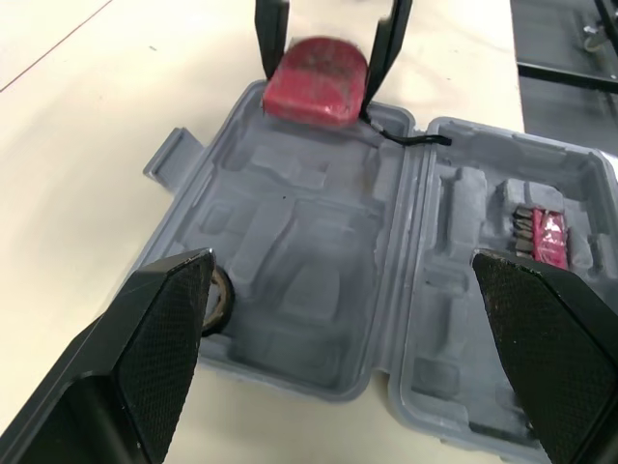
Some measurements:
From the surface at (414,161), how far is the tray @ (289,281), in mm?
110 mm.
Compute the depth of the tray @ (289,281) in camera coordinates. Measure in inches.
7.7 in.
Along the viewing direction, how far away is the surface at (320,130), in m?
0.265 m.
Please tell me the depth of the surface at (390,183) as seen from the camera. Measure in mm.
230 mm.
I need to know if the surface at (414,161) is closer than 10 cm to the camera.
No.
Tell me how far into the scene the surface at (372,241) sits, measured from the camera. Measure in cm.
21.2 cm.
